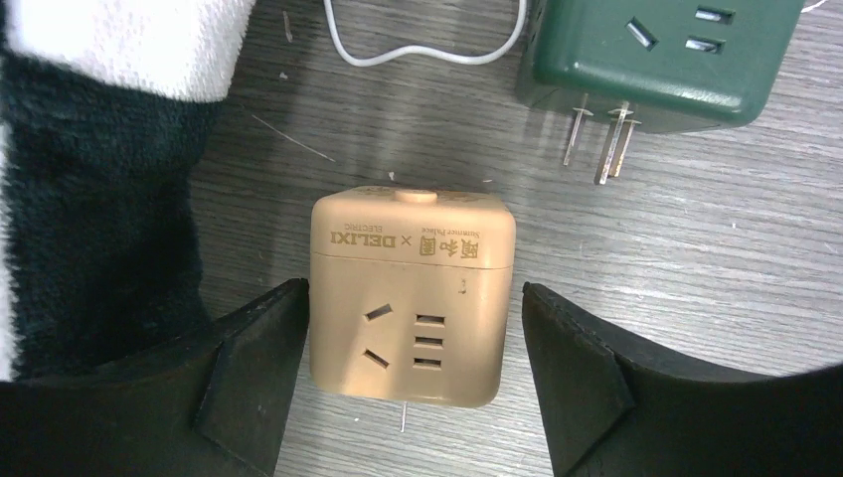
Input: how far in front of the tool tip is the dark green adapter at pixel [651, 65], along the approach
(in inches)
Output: 0.6 inches
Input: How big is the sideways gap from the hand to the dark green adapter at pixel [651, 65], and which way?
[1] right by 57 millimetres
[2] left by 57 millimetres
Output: 1
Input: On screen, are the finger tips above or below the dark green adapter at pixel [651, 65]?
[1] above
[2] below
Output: 2
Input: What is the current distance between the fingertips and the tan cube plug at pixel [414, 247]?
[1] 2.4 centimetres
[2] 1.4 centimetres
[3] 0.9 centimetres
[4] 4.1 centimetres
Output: 4
